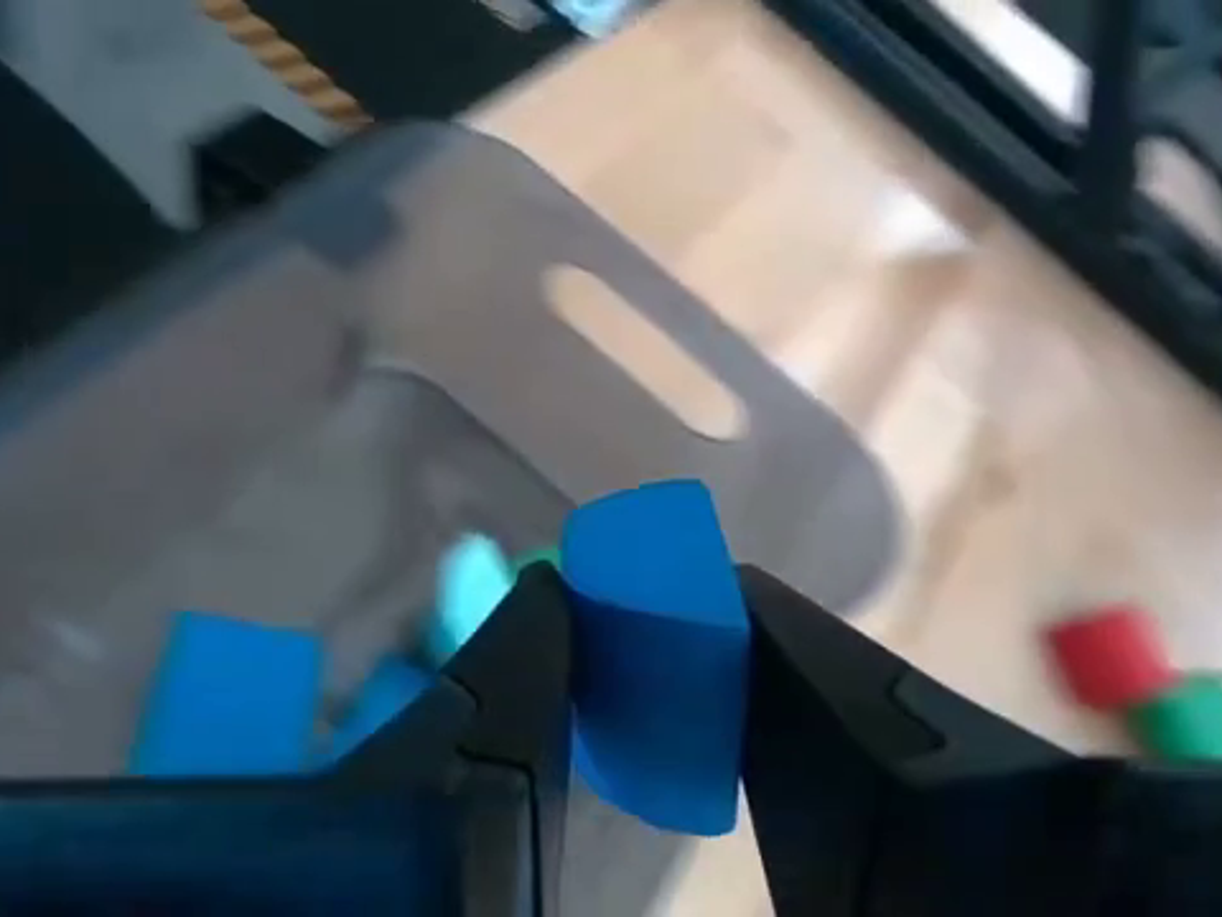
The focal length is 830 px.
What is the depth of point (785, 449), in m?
0.189
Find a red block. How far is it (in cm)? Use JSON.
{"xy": [1108, 658], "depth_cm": 27.6}
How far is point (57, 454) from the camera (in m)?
0.192
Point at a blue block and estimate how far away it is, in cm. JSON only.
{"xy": [663, 622], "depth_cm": 8.9}
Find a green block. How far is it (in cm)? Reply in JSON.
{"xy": [1195, 724], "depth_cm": 27.5}
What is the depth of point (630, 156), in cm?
31.6
